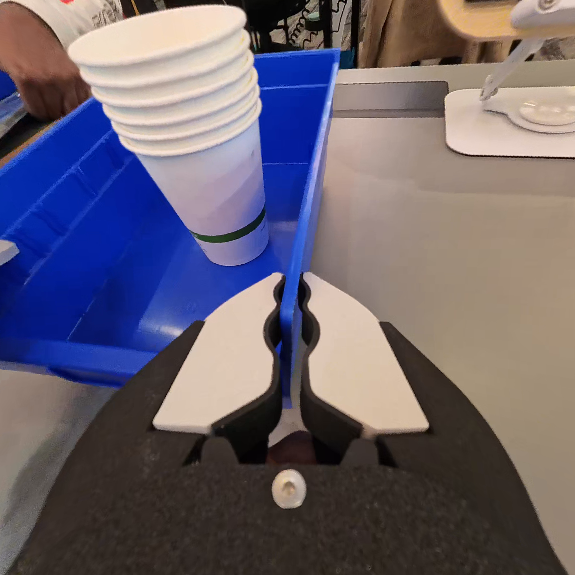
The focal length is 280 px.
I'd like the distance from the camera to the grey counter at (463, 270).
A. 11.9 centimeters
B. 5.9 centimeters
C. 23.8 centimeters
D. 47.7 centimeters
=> C
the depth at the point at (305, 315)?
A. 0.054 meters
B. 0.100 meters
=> B
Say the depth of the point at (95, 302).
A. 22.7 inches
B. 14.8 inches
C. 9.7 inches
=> C
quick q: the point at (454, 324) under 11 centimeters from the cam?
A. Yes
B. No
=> B
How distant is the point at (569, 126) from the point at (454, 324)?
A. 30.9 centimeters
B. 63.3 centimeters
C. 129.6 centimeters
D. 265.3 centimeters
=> A
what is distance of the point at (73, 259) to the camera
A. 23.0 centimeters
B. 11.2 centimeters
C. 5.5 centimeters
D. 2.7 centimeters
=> A
